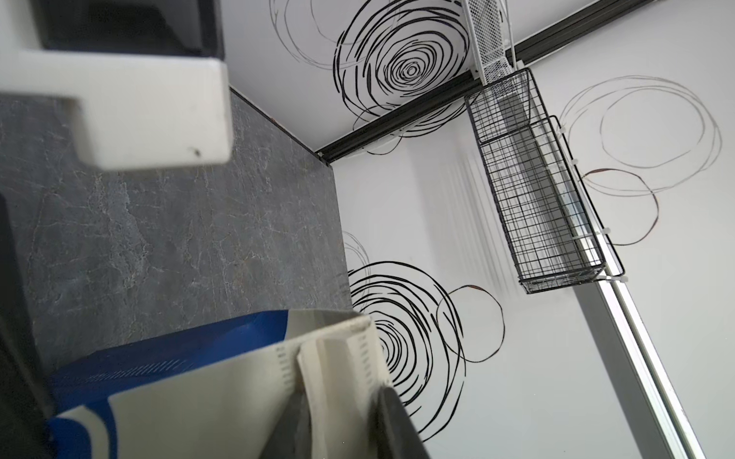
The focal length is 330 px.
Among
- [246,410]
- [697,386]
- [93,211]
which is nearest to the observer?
[246,410]

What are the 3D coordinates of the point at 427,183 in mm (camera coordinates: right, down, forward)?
(122, -91, 696)

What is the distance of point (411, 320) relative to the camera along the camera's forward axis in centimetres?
64.1

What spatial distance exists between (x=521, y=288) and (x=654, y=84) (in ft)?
1.23

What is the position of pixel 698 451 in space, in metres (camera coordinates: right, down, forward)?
(0.388, 0.244, 0.424)

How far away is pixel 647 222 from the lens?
525 millimetres

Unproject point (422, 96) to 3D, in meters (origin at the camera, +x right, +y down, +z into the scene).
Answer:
(0.114, -0.265, 0.697)

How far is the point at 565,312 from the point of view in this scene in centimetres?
54.5

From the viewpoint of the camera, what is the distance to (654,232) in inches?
20.42

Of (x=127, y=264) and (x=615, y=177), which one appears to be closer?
(x=127, y=264)

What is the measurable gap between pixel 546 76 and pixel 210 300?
682 millimetres

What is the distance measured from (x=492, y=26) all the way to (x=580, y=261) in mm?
358

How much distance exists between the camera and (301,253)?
538mm

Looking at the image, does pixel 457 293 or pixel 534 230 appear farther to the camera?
pixel 457 293

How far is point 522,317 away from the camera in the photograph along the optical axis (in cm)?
56.9

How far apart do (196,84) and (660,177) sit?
671mm

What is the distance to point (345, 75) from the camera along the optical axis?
60.2 centimetres

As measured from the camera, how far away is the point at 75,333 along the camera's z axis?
0.767ft

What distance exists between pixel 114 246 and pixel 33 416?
23.0 centimetres

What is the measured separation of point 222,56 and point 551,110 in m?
0.69

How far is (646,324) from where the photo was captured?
0.50m

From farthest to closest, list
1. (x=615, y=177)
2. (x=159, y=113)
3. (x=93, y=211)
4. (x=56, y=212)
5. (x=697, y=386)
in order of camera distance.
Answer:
1. (x=615, y=177)
2. (x=697, y=386)
3. (x=93, y=211)
4. (x=56, y=212)
5. (x=159, y=113)

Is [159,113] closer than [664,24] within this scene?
Yes
